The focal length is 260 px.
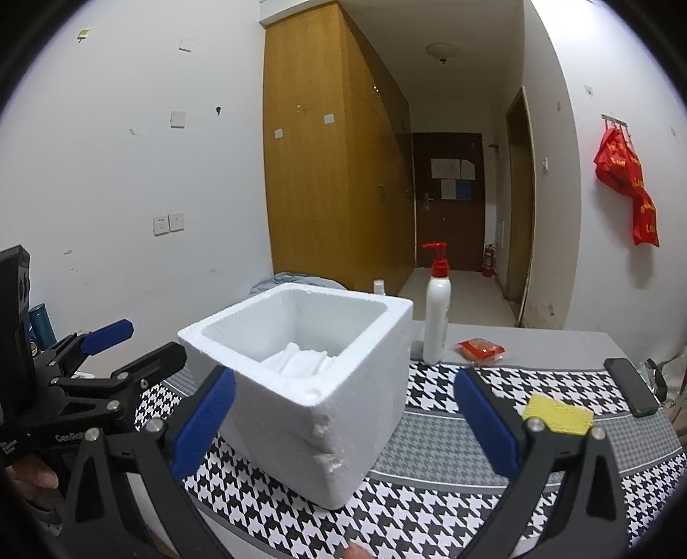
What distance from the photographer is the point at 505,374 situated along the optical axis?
0.359 m

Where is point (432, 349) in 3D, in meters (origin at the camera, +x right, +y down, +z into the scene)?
(0.144, 0.093, 0.406)

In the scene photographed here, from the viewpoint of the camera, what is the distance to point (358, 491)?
0.212m

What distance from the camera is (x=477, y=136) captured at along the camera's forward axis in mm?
2873

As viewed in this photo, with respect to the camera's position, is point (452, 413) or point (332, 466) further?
point (452, 413)

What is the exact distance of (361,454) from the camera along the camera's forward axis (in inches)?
7.93

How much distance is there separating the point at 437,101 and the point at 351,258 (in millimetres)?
3197

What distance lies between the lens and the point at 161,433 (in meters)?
0.059

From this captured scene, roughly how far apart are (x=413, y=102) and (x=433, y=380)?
406.2 centimetres

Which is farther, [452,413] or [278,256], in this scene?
[278,256]

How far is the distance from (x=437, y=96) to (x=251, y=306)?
3.974 meters

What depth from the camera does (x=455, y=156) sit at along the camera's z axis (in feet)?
10.238

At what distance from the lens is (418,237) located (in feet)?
12.265

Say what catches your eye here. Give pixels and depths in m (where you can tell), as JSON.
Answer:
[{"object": "houndstooth mat", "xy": [430, 508], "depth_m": 0.182}, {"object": "dark phone", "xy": [630, 386]}, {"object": "pump bottle", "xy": [437, 318], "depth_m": 0.388}, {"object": "red packet", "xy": [480, 347], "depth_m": 0.407}, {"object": "yellow sponge", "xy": [558, 415]}]

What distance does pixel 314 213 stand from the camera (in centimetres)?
151.8

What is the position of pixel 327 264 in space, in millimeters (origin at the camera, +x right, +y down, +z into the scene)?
(-99, -172, 1600)

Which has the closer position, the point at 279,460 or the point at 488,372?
the point at 279,460

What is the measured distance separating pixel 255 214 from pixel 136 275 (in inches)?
33.85
